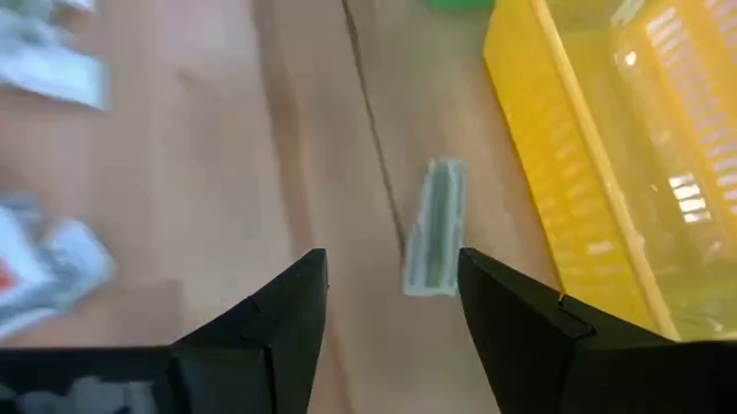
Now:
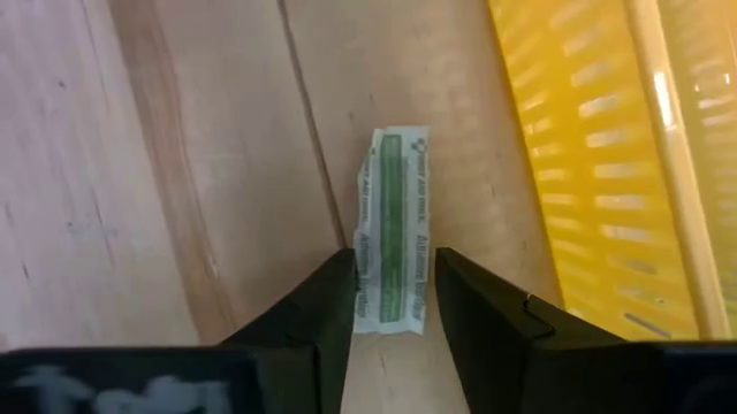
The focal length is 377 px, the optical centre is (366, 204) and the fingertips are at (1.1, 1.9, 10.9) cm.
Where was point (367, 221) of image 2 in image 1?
[422, 214]
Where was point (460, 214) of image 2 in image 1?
[483, 219]
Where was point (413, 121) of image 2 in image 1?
[453, 156]
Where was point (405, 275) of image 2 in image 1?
[445, 256]
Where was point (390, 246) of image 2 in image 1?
[435, 232]
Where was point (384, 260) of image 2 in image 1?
[430, 245]
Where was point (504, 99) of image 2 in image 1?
[511, 146]
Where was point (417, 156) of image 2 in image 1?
[458, 175]
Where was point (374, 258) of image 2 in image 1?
[424, 243]
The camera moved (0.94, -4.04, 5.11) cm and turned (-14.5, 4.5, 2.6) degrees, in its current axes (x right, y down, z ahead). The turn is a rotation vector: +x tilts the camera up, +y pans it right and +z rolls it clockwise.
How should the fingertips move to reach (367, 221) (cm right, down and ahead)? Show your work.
In image 1: (422, 214)
Lens distortion: small
With the camera's turn undone = (422, 214) rotated by (14.5, -4.5, -2.6) degrees = (391, 115)
Parallax in y = 115 - 221 = -106 px
Pixels from centre = 115 - 204 = -89 px
Depth = (focal length * move down - pixels from centre * move ahead) / parallax = (377 * (-4.04) - (-89) * 5.11) / (-106) = (-1523.08 - (-454.79)) / (-106) = -1068.29 / (-106) = 10.1 cm
Right of the camera = (x - centre x) * depth / focal length = (367 - 366) * 10.1 / 377 = 0.0 cm
Down from the camera = (y - centre y) * depth / focal length = (221 - 204) * 10.1 / 377 = 0.5 cm
Offset = (right, down, depth) - fingertips = (0.0, 0.5, 10.1) - (1.1, 1.9, 10.9) = (-1.1, -1.4, -0.8) cm
Would the fingertips close on that exact spot? maybe
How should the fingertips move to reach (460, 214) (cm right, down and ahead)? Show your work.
In image 1: (483, 219)
Lens distortion: small
With the camera's turn undone = (483, 219) rotated by (14.5, -4.5, -2.6) degrees = (452, 118)
Parallax in y = 118 - 214 = -96 px
Pixels from centre = 118 - 204 = -86 px
Depth = (focal length * move down - pixels from centre * move ahead) / parallax = (377 * (-4.04) - (-86) * 5.11) / (-96) = (-1523.08 - (-439.46)) / (-96) = -1083.62 / (-96) = 11.3 cm
Right of the camera = (x - centre x) * depth / focal length = (460 - 366) * 11.3 / 377 = 2.8 cm
Down from the camera = (y - centre y) * depth / focal length = (214 - 204) * 11.3 / 377 = 0.3 cm
Offset = (right, down, depth) - fingertips = (2.8, 0.3, 11.3) - (1.1, 1.9, 10.9) = (1.7, -1.6, 0.4) cm
Would the fingertips close on that exact spot? maybe
